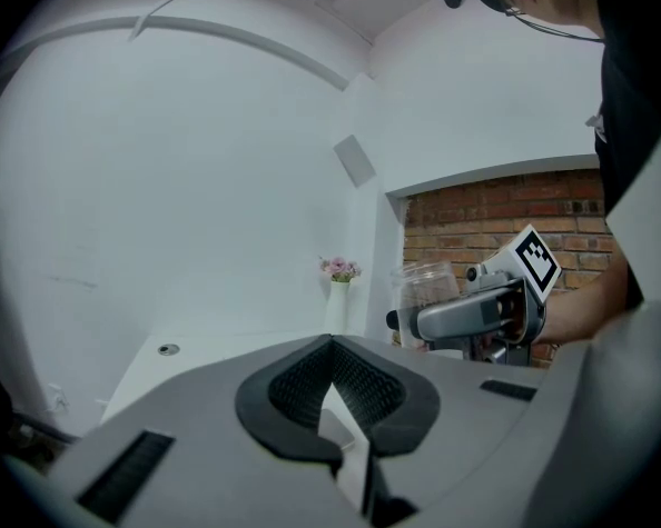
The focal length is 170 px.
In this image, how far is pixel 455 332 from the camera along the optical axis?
0.103m

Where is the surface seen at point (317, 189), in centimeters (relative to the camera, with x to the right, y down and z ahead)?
(-5.6, -32.6, 69.1)

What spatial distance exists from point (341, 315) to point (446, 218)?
59.7 centimetres

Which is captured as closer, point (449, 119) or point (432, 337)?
point (432, 337)

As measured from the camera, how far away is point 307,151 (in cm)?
64.5

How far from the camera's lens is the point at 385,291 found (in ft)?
2.468

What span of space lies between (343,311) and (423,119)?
0.888m

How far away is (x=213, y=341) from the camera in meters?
0.480

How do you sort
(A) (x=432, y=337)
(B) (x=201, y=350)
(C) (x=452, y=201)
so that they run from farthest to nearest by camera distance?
(C) (x=452, y=201), (B) (x=201, y=350), (A) (x=432, y=337)

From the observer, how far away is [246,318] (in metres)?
0.564

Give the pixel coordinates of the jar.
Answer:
(425, 286)

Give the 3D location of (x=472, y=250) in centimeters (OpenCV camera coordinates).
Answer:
(54.2, -4.7, 52.7)

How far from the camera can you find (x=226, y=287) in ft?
1.706

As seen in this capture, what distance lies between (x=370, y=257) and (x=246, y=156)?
633 millimetres

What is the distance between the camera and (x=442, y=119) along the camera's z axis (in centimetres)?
45.9

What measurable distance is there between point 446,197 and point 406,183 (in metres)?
0.194

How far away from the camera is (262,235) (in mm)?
578

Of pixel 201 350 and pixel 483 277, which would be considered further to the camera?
pixel 201 350
